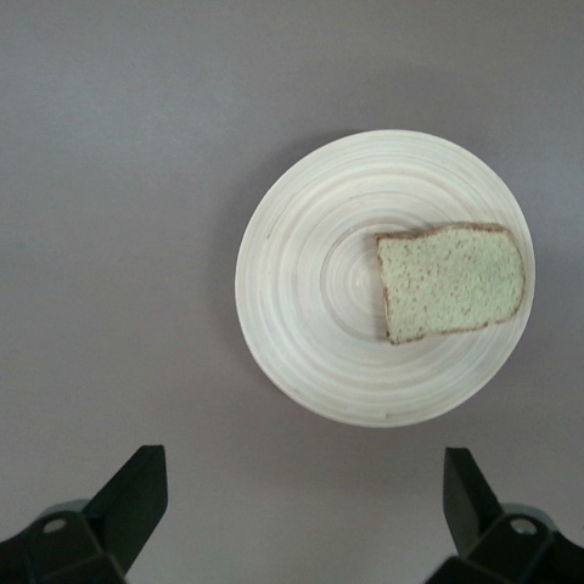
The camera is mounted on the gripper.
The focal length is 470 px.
Robot, how far forward along the gripper's axis is the plate seen at (307, 281) from your fingertips? Answer in a sentence.
The gripper's remaining advance to be level with the plate seen at (307, 281) is 12.9 inches.

In the wrist camera's image, what's the vertical gap between the plate seen at (307, 281) and the gripper's pointing direction? Answer in a sentence.
Relative to where the jaws point in the wrist view, the plate seen at (307, 281) is 2.0 inches up.

